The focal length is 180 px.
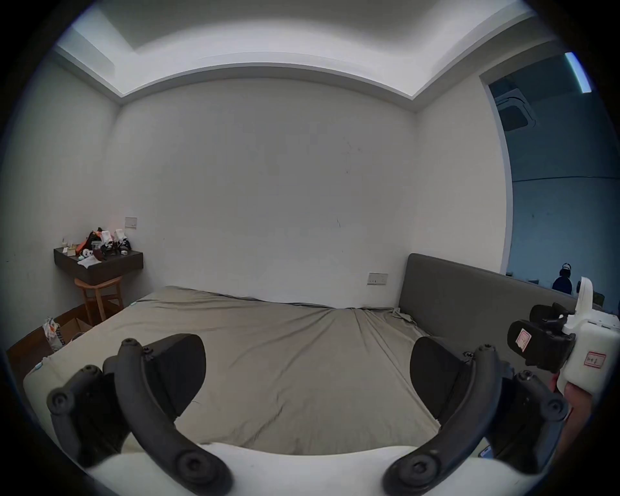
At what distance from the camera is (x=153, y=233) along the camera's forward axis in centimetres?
116.3

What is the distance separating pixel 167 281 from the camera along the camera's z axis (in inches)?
48.16

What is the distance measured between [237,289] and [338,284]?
2.541ft

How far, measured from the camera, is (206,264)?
1253mm

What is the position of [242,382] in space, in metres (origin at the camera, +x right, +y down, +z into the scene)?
(-0.252, 0.496, 0.534)

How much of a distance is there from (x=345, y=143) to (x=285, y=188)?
58.9 centimetres

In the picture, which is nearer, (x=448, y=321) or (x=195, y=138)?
(x=448, y=321)

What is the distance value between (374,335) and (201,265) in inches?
51.76

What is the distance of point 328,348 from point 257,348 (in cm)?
35.3

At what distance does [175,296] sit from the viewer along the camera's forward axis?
1.06 meters

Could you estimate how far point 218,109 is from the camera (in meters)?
1.10

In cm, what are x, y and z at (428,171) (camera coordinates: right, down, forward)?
(97.8, -64.4, 123.7)

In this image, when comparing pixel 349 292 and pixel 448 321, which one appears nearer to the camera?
pixel 448 321

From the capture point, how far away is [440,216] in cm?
111.2

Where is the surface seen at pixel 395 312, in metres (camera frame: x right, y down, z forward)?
(0.692, 0.517, 1.331)

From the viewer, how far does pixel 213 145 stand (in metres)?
1.15

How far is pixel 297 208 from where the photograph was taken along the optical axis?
1280mm

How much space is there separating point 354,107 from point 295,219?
3.605 feet

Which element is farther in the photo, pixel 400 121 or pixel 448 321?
pixel 400 121

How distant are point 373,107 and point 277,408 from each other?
203.9 cm

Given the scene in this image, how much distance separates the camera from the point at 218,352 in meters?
0.66
